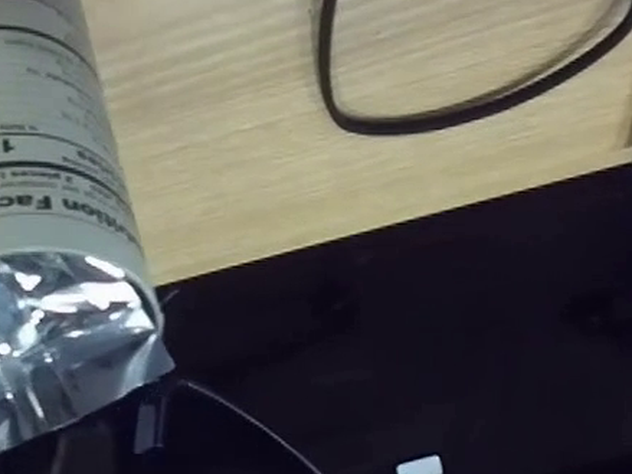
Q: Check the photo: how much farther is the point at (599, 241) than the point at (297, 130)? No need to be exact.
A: Just about 1248 mm.
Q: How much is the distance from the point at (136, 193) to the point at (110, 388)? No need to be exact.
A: ~227 mm
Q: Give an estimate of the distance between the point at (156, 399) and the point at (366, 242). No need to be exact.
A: About 476 mm apart.
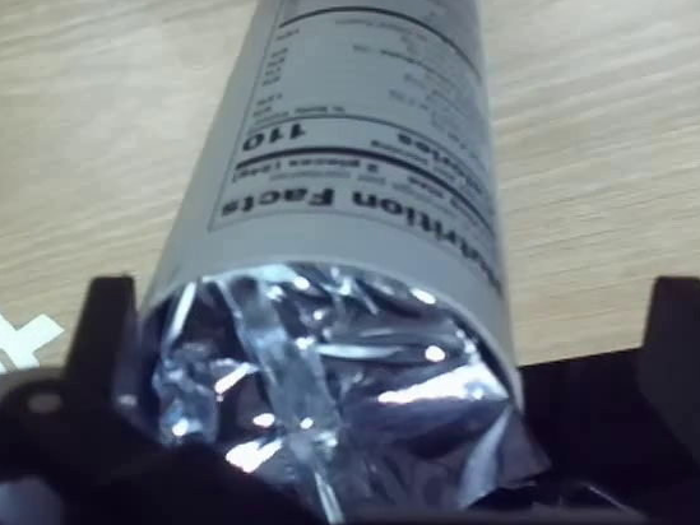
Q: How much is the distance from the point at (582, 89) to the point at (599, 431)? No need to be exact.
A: ~1143 mm
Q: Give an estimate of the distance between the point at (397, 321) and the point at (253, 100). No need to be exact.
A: About 70 mm apart.
